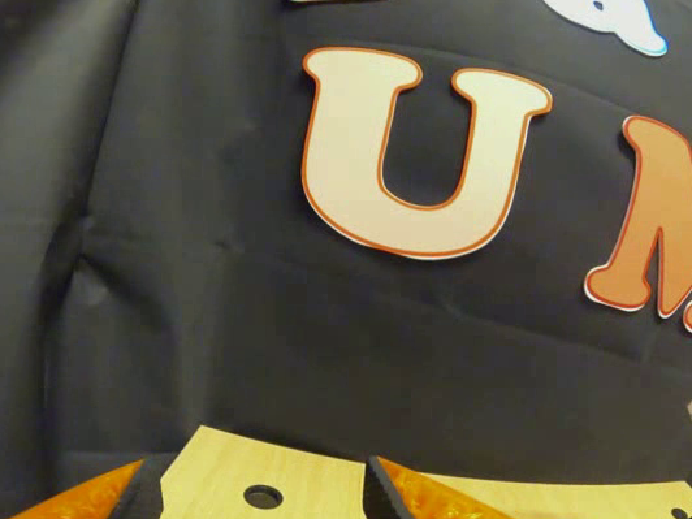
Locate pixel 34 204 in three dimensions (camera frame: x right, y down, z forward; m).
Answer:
(-0.367, -0.088, 0.396)

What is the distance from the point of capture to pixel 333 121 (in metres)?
0.578

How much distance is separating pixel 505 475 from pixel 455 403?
0.716ft

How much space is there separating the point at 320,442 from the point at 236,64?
0.718 meters

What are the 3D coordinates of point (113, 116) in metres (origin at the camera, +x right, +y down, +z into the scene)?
(-0.306, -0.238, 0.482)

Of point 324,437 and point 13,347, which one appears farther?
point 324,437

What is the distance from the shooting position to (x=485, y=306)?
588 millimetres

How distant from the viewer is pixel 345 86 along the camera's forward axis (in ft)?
1.866

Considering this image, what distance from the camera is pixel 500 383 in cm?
60.5

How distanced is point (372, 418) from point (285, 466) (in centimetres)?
16.8

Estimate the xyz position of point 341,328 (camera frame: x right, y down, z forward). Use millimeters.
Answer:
(-6, 116, 615)

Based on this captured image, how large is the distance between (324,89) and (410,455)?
682 mm

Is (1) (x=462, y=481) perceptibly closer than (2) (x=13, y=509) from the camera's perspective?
No

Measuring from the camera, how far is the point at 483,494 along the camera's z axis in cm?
58.5

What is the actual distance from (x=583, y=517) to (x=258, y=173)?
2.870ft

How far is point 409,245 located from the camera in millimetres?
585

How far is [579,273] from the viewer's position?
553 mm

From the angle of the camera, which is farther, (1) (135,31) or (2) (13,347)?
(1) (135,31)

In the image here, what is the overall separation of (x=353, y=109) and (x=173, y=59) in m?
0.278

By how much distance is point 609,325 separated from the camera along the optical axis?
1.836 feet

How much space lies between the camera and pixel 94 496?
0.303 ft
